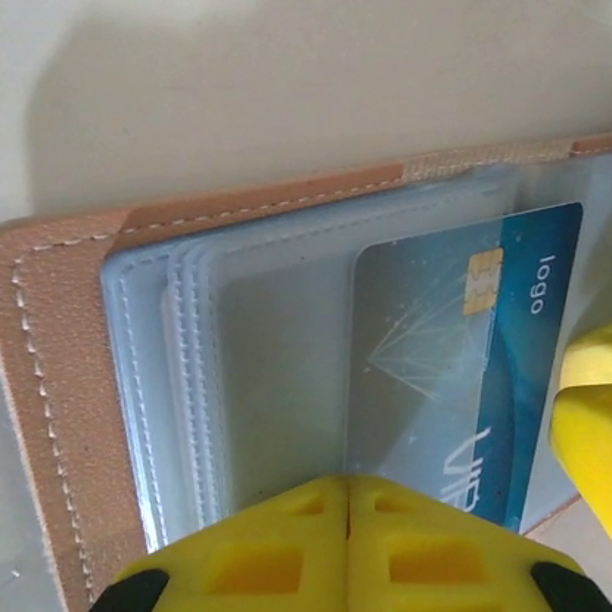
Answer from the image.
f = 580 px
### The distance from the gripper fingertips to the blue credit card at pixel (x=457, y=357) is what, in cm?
Something like 3.2 cm.

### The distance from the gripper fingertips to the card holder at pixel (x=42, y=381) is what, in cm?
Something like 5.1 cm.

